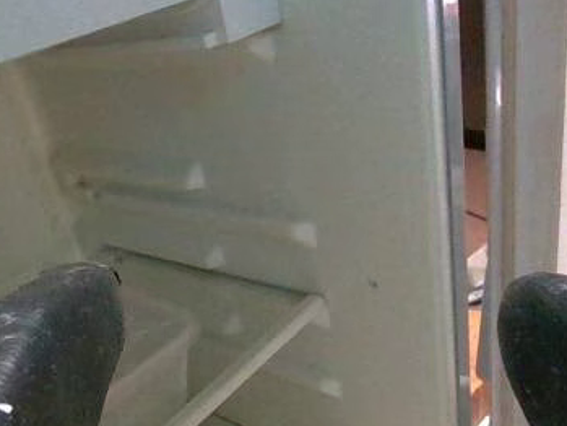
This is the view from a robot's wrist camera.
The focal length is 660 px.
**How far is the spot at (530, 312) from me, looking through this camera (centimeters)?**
About 9.0cm.

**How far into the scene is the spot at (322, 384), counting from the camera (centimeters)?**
About 45.0cm.

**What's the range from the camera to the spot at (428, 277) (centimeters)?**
About 36.0cm.

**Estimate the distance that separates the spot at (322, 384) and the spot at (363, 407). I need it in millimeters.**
About 32mm.

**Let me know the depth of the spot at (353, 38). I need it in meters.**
About 0.314m.

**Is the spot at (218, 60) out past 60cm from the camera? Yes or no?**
No.

